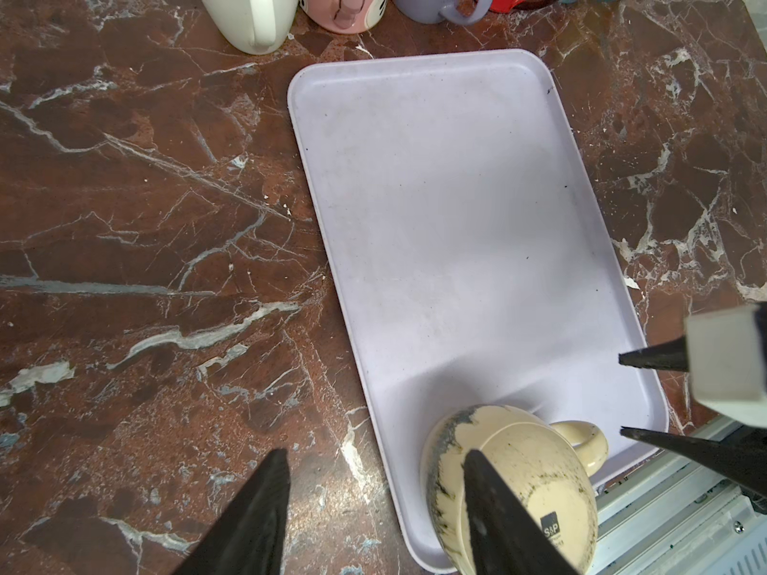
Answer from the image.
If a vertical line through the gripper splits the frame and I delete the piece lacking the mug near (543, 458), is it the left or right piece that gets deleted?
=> left
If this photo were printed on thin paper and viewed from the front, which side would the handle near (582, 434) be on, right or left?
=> right
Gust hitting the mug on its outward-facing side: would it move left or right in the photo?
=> left
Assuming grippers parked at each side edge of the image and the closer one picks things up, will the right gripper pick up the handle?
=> yes
